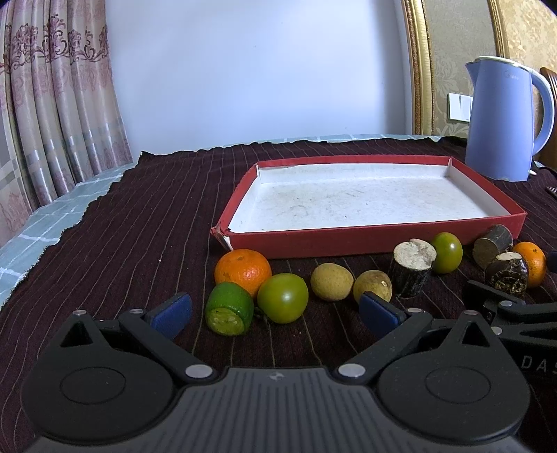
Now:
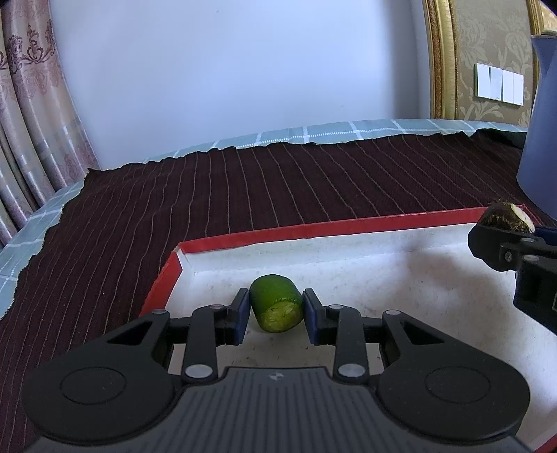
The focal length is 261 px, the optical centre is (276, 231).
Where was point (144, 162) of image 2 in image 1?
[195, 150]
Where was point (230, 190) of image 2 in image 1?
[273, 160]
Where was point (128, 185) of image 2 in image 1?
[187, 160]
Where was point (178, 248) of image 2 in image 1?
[256, 165]
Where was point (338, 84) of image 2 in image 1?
[343, 111]
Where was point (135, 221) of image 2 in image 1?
[204, 173]
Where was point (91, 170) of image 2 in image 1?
[144, 153]
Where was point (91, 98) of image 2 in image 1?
[135, 102]
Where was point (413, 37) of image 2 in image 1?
[401, 74]
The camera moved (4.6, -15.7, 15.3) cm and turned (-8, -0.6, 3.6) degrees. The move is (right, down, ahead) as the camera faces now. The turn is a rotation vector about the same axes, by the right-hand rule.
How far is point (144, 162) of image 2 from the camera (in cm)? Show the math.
Same point in image 1: (195, 150)
Lens distortion: too large to triangulate
Depth ≈ 51.3 cm
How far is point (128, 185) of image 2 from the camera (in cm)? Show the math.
Same point in image 1: (187, 160)
Lens distortion: too large to triangulate
Depth ≈ 41.3 cm
